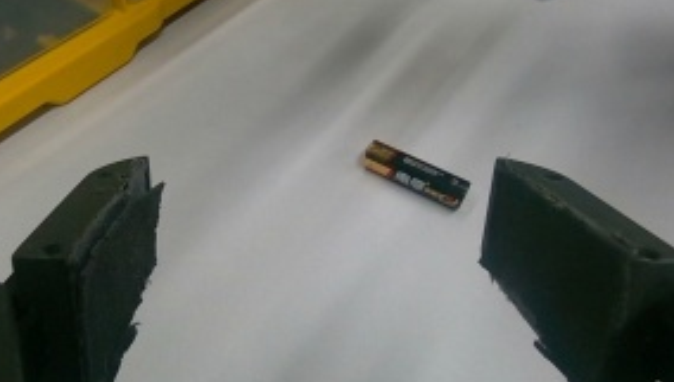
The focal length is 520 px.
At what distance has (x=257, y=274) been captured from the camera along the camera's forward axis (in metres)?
0.218

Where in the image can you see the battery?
[414, 174]

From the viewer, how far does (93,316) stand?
0.222 ft

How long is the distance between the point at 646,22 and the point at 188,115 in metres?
0.311

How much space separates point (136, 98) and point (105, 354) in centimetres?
22.6

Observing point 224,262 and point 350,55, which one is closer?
point 224,262

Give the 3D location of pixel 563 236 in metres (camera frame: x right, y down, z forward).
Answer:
(0.035, 0.007, 0.085)

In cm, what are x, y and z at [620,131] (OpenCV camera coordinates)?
(15.2, -3.3, 29.6)

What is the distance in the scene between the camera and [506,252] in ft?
0.328

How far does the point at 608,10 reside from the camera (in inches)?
14.58

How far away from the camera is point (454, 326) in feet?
0.707

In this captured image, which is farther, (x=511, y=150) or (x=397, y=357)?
(x=511, y=150)

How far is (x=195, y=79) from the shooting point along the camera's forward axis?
28.6cm

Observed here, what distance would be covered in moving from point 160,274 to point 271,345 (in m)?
0.056

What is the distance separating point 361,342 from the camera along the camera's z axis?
0.206 metres

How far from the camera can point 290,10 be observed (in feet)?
1.100

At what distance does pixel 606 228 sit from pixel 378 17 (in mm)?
286
